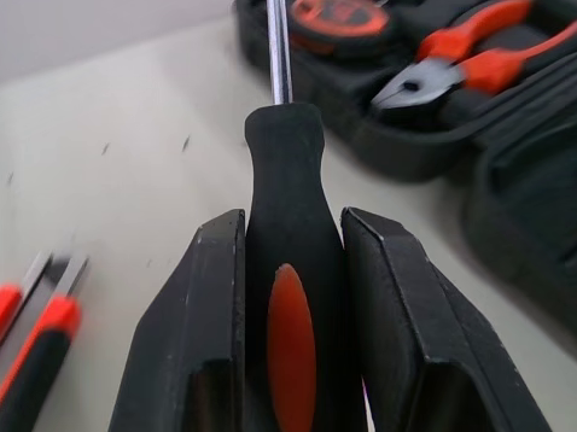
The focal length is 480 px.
What's the camera's distance to the black-and-orange screwdriver at pixel (286,273), in inches? Leave out the unit.
=> 3.4
Compare the depth of the spot at (255,25) and the spot at (100,247). Which is farther?
=> spot at (255,25)
How long would a straight line from the black-and-orange screwdriver at pixel (286,273) to the spot at (312,161) be, in inches? Leave out the unit.
=> 1.0
need distance the spot at (369,63) to the spot at (560,16)
[inches] Leave out the unit.
=> 4.6
What's the straight distance from the spot at (94,282) over to the spot at (100,247), in inches? Leave out the unit.
=> 0.6
So how far is the spot at (372,263) from the spot at (255,25), in inches? Leave out the unit.
=> 6.7
